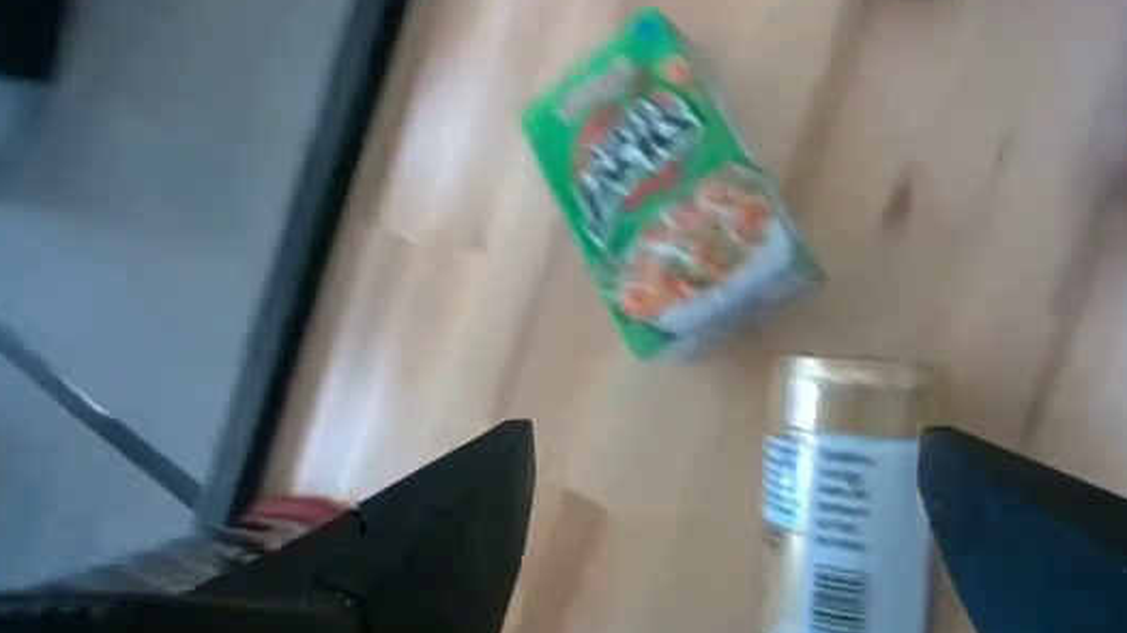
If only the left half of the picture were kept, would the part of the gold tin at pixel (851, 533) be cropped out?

Yes

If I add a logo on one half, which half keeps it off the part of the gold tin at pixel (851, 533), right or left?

Left

